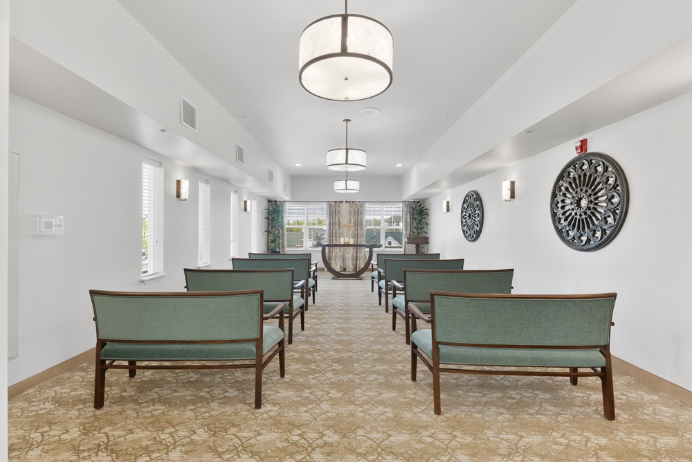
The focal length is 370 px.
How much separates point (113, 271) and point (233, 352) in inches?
82.3

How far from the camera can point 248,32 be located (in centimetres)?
299

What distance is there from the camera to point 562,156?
3.96 meters

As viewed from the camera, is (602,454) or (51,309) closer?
(602,454)

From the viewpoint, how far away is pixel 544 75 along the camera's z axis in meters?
3.04

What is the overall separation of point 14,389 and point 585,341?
12.2 ft

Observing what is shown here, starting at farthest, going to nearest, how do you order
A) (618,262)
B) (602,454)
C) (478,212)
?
1. (478,212)
2. (618,262)
3. (602,454)

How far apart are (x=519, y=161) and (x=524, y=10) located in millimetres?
2518

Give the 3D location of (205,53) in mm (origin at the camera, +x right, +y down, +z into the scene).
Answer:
(-1267, -1594, 3354)

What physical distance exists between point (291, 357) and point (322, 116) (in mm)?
3286

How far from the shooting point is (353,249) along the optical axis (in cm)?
873

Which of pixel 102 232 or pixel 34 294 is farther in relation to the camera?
pixel 102 232

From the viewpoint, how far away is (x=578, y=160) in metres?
3.60

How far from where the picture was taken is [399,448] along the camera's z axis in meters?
1.96

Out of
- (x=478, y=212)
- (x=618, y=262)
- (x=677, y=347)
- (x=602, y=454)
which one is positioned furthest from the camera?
(x=478, y=212)

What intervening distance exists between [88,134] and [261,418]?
2885 mm

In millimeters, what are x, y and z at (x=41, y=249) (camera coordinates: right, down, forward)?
(-2313, 137, 2828)

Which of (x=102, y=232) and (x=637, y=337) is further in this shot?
(x=102, y=232)

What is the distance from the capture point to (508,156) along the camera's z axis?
4586 millimetres

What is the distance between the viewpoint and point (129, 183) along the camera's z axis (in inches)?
157

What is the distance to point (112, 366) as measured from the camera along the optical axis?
234 cm

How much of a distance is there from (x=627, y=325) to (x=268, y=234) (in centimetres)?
852

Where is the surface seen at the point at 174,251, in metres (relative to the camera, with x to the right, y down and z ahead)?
(-2.28, 0.28, 4.97)
